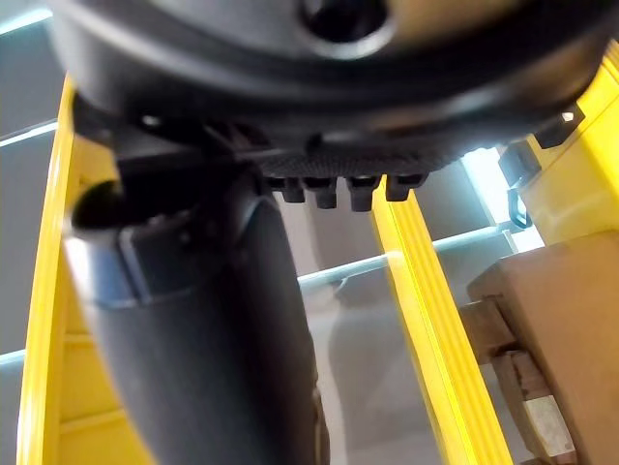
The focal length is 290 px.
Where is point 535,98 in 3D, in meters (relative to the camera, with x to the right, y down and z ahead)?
(0.041, -0.026, 0.054)

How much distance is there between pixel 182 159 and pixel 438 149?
54 mm

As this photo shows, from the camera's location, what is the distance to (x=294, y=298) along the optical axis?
0.07 metres

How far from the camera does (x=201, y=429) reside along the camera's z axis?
0.06 m

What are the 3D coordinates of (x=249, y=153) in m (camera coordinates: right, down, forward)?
(-0.014, -0.018, 0.062)

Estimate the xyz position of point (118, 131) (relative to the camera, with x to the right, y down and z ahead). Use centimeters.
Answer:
(-3.7, -2.0, 5.5)

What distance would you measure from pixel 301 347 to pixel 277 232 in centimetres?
2.8

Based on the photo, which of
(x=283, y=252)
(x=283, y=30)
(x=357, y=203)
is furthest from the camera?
(x=357, y=203)

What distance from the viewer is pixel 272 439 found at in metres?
0.06

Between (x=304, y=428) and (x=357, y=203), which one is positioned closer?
(x=304, y=428)

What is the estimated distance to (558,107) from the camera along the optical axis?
0.185ft

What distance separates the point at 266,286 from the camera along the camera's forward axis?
0.197 feet

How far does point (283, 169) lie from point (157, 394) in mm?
56

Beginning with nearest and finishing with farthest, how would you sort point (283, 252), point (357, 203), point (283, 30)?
point (283, 30) → point (283, 252) → point (357, 203)

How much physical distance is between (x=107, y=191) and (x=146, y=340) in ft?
0.09

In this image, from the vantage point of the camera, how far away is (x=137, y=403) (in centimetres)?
5.3

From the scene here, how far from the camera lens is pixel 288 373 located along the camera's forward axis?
0.06m

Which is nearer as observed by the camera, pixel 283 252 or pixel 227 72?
pixel 227 72

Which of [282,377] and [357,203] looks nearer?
[282,377]

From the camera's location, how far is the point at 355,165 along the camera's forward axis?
77 millimetres

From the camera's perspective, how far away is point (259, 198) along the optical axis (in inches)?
2.42

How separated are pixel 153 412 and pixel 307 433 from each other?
0.04 meters
